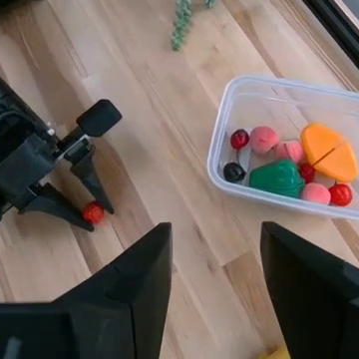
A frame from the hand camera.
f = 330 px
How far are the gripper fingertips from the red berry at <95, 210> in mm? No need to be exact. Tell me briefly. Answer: Around 278 mm to the red berry at <95, 210>.
